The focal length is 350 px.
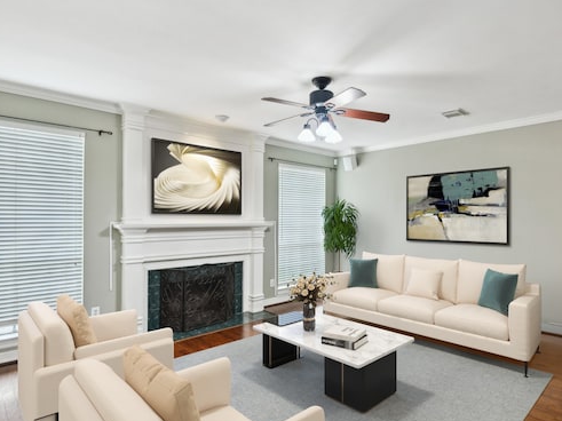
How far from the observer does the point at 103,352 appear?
7.73 feet

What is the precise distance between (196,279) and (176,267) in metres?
0.31

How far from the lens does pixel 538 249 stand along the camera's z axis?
426cm

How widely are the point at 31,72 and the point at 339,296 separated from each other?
399cm

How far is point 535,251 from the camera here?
428 cm

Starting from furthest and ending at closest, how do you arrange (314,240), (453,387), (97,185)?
(314,240) > (97,185) > (453,387)

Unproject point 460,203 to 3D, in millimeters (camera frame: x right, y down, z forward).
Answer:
(2585, -106, 4936)

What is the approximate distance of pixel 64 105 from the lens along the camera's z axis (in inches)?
151

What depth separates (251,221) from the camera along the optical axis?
5.17 metres

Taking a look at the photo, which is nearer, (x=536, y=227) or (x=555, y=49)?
(x=555, y=49)

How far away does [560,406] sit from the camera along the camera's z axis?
2541 millimetres

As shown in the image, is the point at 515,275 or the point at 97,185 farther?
the point at 97,185

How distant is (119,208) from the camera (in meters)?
4.15

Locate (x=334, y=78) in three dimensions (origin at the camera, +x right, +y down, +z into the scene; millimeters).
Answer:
(487, -1181, 3144)

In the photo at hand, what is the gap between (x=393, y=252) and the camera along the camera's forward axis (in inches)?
227

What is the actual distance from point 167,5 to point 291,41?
33.4 inches

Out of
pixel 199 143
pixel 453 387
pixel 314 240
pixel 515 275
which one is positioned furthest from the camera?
pixel 314 240

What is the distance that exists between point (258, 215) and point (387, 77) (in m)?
2.83

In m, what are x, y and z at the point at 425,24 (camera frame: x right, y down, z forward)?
(0.94, -1.21, 2.27)

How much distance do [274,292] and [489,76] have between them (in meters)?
4.07

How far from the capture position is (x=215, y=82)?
11.1 ft

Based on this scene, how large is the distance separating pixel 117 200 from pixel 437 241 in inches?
174
